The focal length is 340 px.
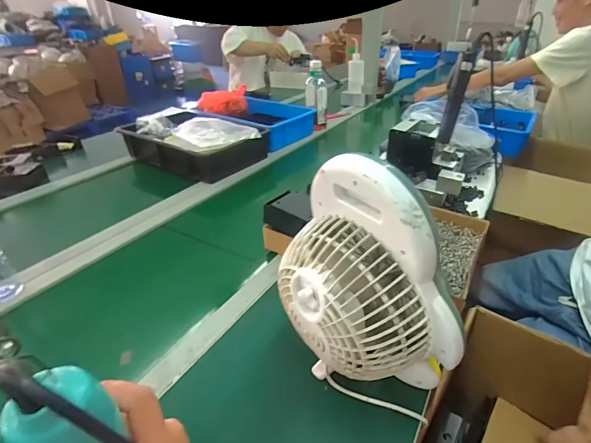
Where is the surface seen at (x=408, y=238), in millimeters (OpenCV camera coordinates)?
(108, 16, 316)

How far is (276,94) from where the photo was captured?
223.8cm

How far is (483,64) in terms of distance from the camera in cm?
211.9

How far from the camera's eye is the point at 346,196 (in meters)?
0.385

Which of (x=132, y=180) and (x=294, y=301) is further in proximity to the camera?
(x=132, y=180)

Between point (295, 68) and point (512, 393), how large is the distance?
1.981m

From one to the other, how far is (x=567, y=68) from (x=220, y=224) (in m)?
1.359

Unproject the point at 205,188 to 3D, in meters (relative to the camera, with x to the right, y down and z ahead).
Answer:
(-0.240, -0.091, 0.968)

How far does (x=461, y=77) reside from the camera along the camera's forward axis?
28.07 inches

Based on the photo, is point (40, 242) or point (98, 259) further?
point (40, 242)

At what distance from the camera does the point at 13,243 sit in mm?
966

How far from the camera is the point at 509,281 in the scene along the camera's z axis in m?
0.857

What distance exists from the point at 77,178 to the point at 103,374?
0.595 meters

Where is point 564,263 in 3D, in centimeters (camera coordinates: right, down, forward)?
(65.5, 10.1, 77.0)

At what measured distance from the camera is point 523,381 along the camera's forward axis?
0.609 metres

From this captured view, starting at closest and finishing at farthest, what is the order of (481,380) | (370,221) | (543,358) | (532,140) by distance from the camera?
(370,221) < (543,358) < (481,380) < (532,140)

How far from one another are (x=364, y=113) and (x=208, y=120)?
93.2 centimetres

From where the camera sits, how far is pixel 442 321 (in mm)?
343

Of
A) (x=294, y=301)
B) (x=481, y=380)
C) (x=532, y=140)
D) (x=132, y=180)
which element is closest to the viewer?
(x=294, y=301)

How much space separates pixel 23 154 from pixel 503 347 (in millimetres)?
1385

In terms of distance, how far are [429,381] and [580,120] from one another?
4.605ft

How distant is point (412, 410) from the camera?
1.338 ft

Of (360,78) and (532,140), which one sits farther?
(360,78)
